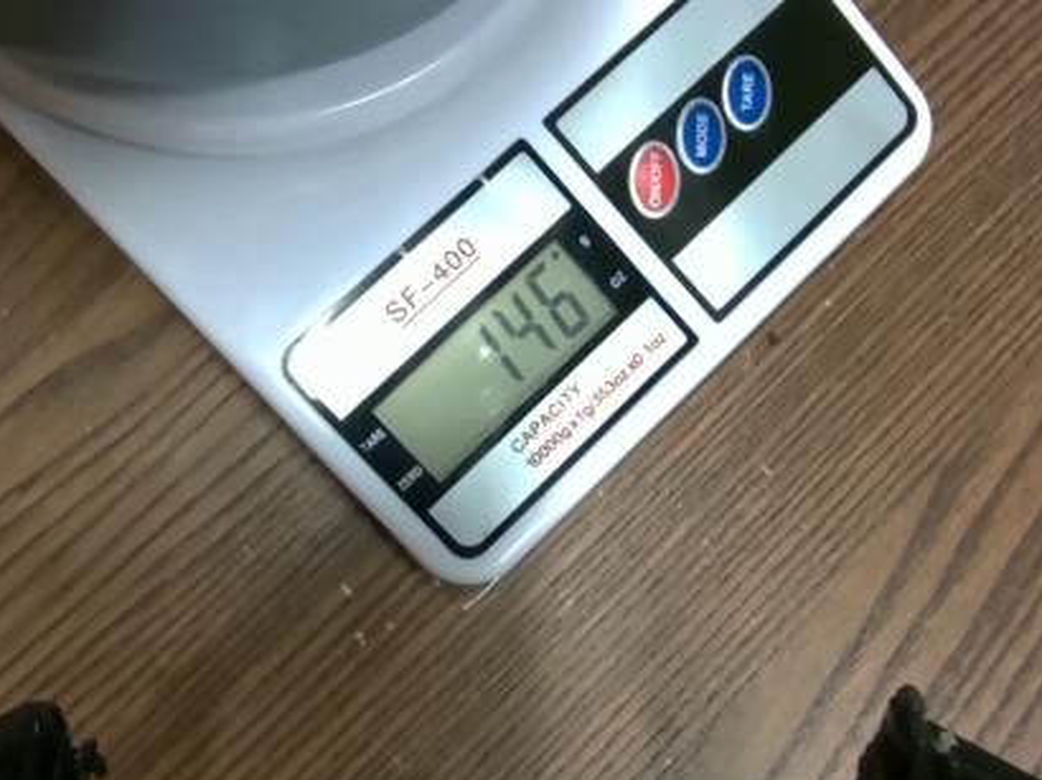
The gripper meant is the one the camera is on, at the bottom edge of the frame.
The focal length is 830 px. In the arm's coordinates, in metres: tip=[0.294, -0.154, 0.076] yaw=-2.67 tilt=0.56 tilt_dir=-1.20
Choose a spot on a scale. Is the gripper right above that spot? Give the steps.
Scale: pixel (507, 280)
Going straight down, the gripper lands at: (455, 653)
Offset right in the image ~ 0.009 m
Offset up in the image ~ 0.076 m
Image right, in the arm's axes = (cos(yaw), sin(yaw)) = (cos(-2.67), sin(-2.67)) = (-0.891, -0.454)
Image up, in the arm's axes = (-sin(yaw), cos(yaw)) = (0.454, -0.891)
Move = offset right * image right + offset up * image up = 0.009 * (-0.891, -0.454) + 0.076 * (0.454, -0.891) = (0.026, -0.072) m
New position = tip + move = (0.294, -0.154) + (0.026, -0.072) = (0.320, -0.226) m
Distance to move = sqrt(0.026**2 + (-0.072)**2) = 0.077 m
Lined up (within 0.02 m)? 0.077 >= 0.02, so no
